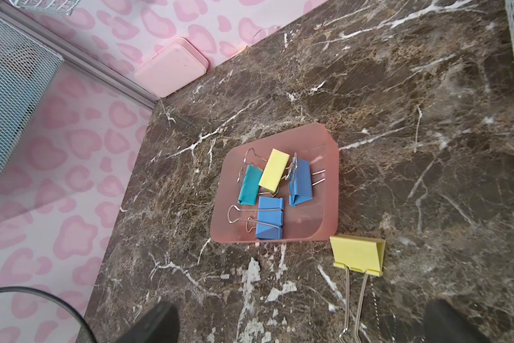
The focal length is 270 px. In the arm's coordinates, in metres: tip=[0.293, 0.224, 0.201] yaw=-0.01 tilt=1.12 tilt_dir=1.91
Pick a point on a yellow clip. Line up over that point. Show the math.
Yellow clip: pixel (277, 162)
Going straight down, the gripper lands at: (431, 330)
Error right in the picture ≈ -0.142 m
Error up in the picture ≈ 0.181 m
Picture right, in the arm's axes = (cos(yaw), sin(yaw)) = (cos(-0.01), sin(-0.01)) = (1.000, -0.010)
Picture up, in the arm's axes = (-sin(yaw), cos(yaw)) = (0.010, 1.000)
Move = error right × picture right + error up × picture up = -0.142 × (1.000, -0.010) + 0.181 × (0.010, 1.000) = (-0.140, 0.182) m
New position = tip + move = (0.293, 0.224) + (-0.140, 0.182) = (0.153, 0.406) m
Length of the move = √((-0.140)² + 0.182²) = 0.230 m
Already lined up (within 0.02 m)? 0.230 ≥ 0.02, so no
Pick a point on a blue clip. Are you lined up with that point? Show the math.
Blue clip: pixel (272, 217)
Going straight down, the gripper lands at: (431, 330)
Error right in the picture ≈ -0.157 m
Error up in the picture ≈ 0.116 m
Picture right, in the arm's axes = (cos(yaw), sin(yaw)) = (cos(-0.01), sin(-0.01)) = (1.000, -0.010)
Picture up, in the arm's axes = (-sin(yaw), cos(yaw)) = (0.010, 1.000)
Move = error right × picture right + error up × picture up = -0.157 × (1.000, -0.010) + 0.116 × (0.010, 1.000) = (-0.156, 0.118) m
New position = tip + move = (0.293, 0.224) + (-0.156, 0.118) = (0.137, 0.342) m
Length of the move = √((-0.156)² + 0.118²) = 0.196 m
Lined up (within 0.02 m)? 0.196 ≥ 0.02, so no
